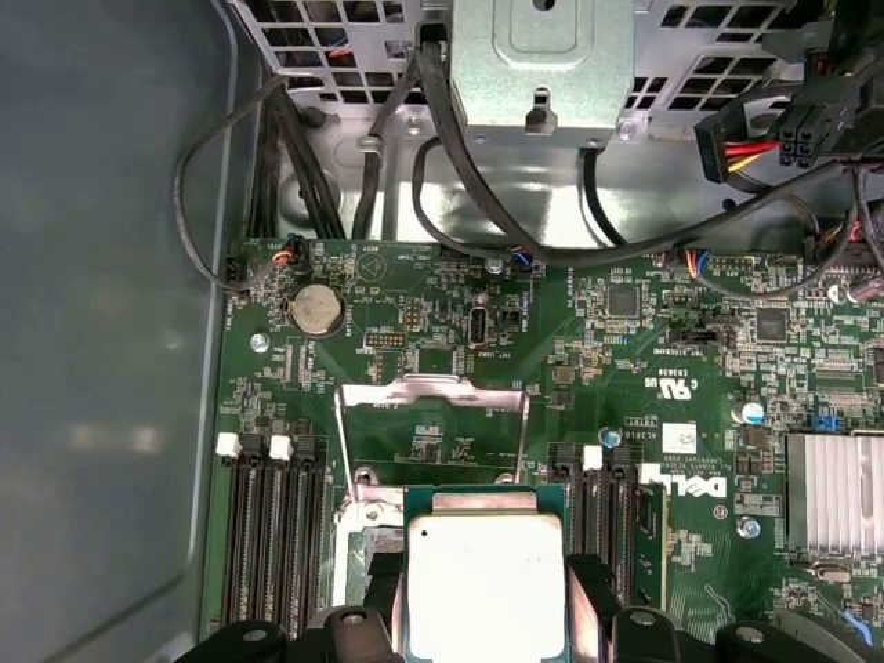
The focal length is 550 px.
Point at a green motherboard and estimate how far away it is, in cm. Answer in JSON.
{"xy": [640, 365], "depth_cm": 21.6}
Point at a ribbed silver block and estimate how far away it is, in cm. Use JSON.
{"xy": [836, 470], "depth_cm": 20.1}
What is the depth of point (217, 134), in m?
0.217
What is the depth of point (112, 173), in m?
0.156
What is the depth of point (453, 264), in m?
0.223
